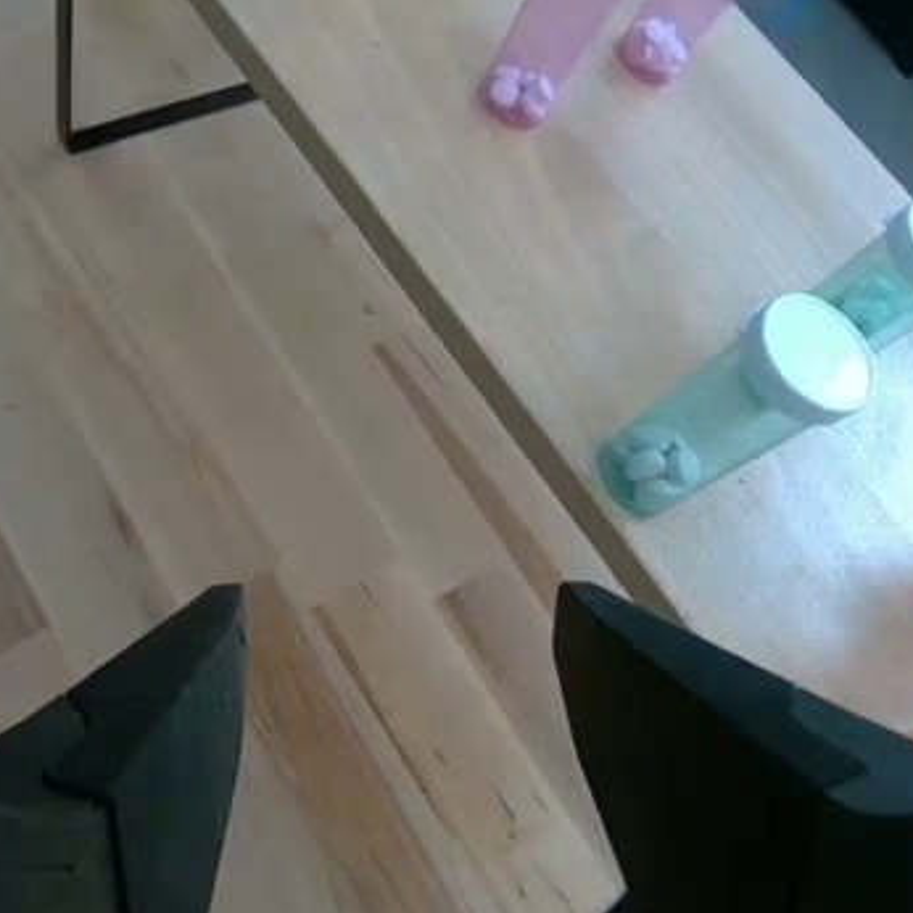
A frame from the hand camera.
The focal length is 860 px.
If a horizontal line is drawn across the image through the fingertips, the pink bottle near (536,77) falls above it.
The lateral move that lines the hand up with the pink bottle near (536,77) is 0.05 meters to the right.
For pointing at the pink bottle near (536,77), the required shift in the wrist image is up.
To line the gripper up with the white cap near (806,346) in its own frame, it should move 0.08 meters to the right and 0.02 meters up.
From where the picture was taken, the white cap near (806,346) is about 0.16 meters away.
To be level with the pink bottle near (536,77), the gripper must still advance 0.19 meters.
